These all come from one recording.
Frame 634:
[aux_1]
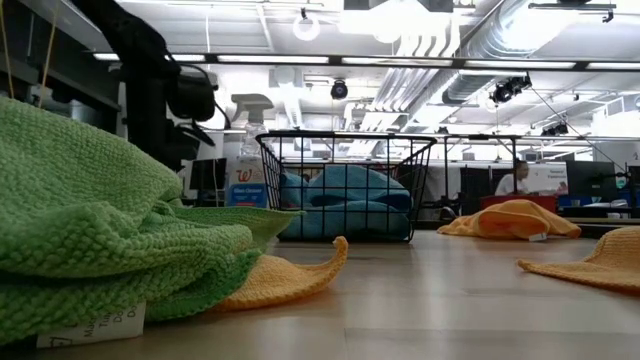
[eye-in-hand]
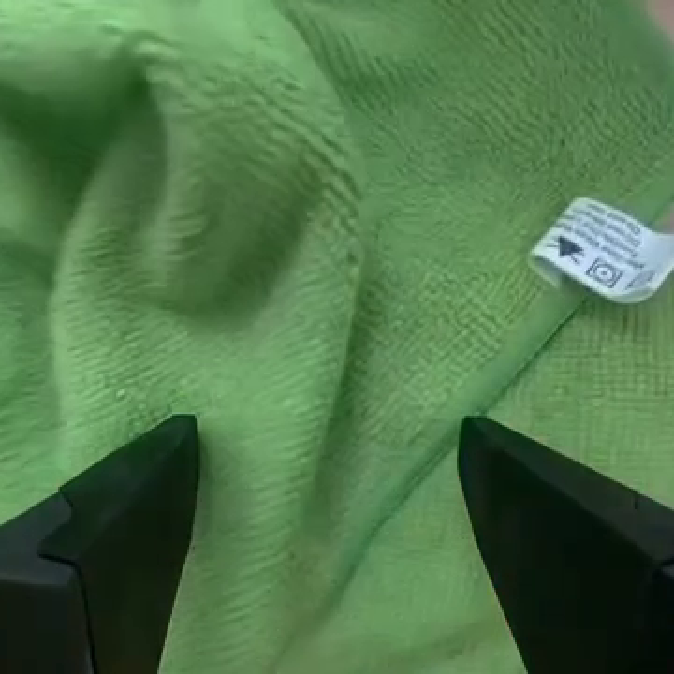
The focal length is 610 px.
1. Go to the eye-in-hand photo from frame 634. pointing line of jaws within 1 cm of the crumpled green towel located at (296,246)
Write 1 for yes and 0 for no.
0
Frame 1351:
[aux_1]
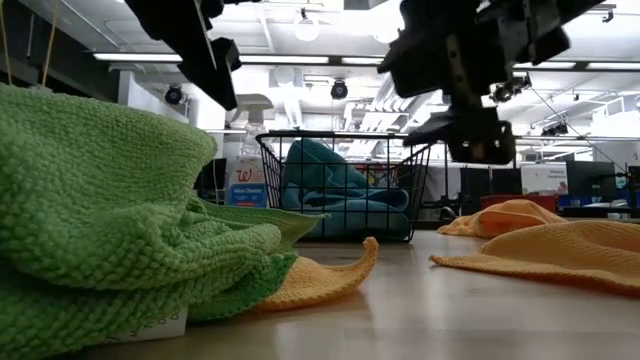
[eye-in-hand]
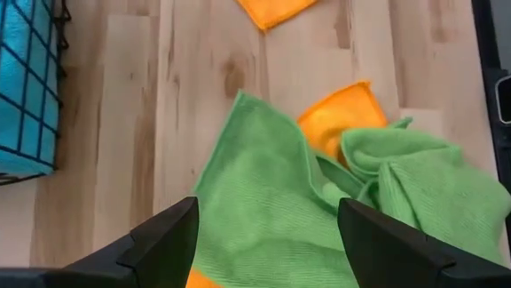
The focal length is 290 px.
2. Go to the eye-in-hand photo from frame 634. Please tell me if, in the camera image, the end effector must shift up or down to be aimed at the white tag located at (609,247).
Up
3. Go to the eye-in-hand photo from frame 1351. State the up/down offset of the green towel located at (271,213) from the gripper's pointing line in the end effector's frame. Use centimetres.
Down: 5.4 cm
